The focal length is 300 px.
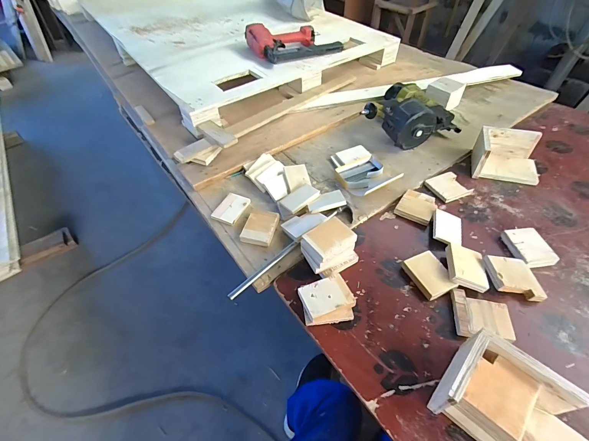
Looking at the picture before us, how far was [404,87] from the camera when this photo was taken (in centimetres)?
93.8

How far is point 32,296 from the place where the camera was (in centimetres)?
124.7

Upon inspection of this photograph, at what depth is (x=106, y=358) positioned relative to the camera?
45.38 inches

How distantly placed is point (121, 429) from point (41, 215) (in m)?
1.17

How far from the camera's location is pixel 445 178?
794 mm

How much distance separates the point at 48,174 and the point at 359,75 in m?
1.74

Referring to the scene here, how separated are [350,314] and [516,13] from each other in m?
2.17

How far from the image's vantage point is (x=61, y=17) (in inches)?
68.50

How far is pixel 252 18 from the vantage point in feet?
4.38

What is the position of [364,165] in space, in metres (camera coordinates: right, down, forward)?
(0.194, -0.154, 0.832)

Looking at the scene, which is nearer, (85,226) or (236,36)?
(236,36)

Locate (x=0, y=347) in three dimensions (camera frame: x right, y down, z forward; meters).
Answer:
(-1.117, 0.483, 1.133)

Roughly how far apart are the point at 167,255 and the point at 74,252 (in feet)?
1.33

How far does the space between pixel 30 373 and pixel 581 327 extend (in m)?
1.60

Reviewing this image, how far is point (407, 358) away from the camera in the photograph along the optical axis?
0.52m

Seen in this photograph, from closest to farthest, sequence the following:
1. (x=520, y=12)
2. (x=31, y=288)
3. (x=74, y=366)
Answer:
1. (x=74, y=366)
2. (x=31, y=288)
3. (x=520, y=12)

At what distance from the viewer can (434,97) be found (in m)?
0.98

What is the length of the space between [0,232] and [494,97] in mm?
1911

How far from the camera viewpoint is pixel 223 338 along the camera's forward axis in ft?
3.99

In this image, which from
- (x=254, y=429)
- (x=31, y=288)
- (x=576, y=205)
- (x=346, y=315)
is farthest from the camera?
(x=31, y=288)

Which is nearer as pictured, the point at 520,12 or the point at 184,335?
the point at 184,335

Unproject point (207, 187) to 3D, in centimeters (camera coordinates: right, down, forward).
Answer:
(-23.6, -8.9, 81.0)

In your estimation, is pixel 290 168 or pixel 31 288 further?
pixel 31 288
